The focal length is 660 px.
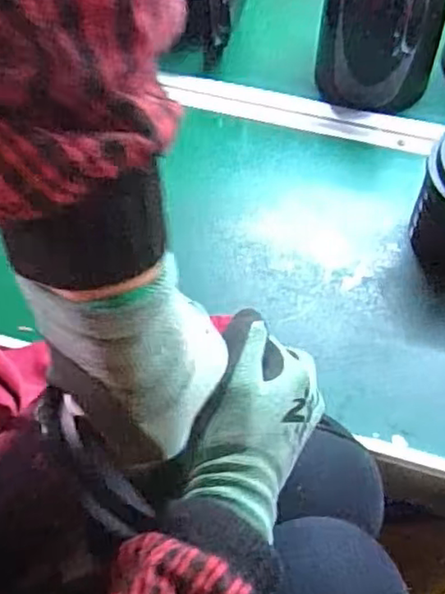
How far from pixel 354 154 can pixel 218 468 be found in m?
0.463

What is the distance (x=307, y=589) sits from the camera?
40.0 centimetres

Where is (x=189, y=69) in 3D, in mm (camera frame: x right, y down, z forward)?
(-38, -261, 767)

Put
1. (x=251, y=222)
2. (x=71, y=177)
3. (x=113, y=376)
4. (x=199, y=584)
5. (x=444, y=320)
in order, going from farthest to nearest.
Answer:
(x=251, y=222)
(x=444, y=320)
(x=199, y=584)
(x=113, y=376)
(x=71, y=177)

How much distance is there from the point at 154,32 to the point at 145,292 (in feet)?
0.278

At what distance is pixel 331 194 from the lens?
67.9 centimetres

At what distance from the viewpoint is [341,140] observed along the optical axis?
28.36 inches

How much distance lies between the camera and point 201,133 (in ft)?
2.381

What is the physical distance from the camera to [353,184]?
68.3cm

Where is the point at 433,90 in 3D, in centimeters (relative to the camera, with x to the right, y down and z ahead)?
(24.3, -23.6, 76.2)

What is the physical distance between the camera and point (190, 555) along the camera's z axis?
29.1cm

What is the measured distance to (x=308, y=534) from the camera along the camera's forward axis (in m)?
0.423

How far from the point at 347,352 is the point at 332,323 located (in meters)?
0.031

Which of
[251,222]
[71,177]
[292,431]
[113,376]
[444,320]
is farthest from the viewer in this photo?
[251,222]

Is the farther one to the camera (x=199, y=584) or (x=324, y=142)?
(x=324, y=142)

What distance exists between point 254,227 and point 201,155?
110 mm

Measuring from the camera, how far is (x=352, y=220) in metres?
0.655

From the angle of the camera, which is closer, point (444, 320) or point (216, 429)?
point (216, 429)

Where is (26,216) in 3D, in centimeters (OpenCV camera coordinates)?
(-6.0, -2.4, 20.2)

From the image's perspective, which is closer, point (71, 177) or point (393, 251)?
point (71, 177)

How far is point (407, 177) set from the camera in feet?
2.229

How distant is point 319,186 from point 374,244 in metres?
0.091

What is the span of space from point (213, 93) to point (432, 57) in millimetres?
247
